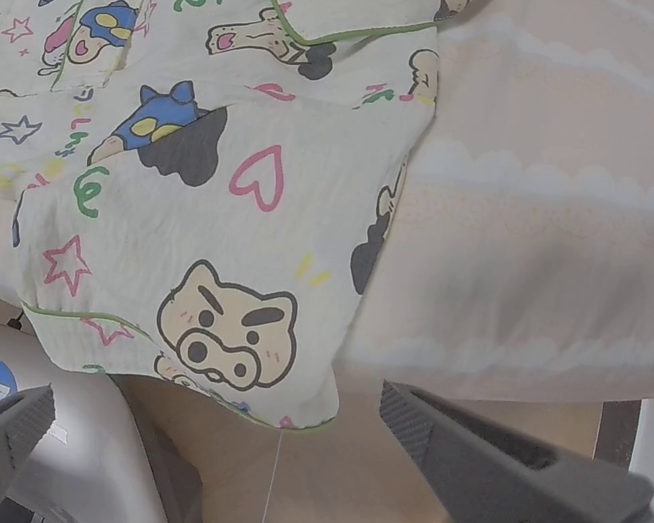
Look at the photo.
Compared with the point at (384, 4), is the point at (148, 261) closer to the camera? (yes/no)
Yes
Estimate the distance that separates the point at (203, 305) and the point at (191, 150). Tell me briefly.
Around 5.8 cm.
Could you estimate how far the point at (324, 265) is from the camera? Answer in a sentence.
Its depth is about 11.9 cm.
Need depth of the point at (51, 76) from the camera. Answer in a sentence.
I'd say 12.6 cm.
